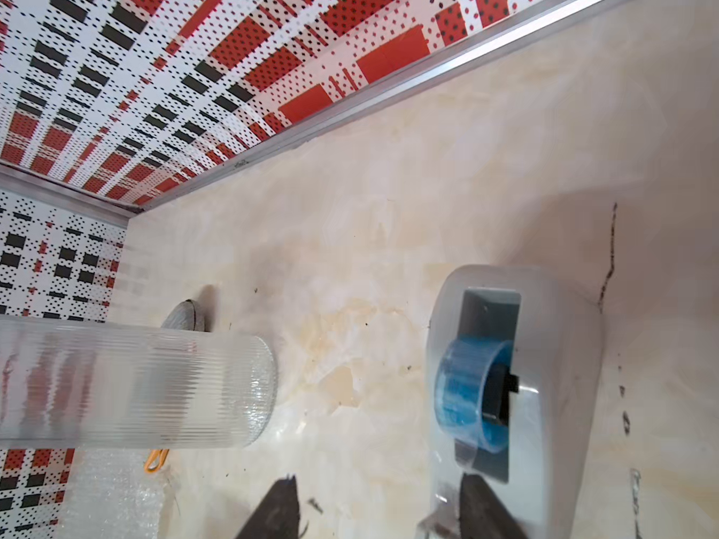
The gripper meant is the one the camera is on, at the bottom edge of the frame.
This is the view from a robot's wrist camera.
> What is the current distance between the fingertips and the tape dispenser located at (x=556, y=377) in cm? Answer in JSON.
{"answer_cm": 7.3}
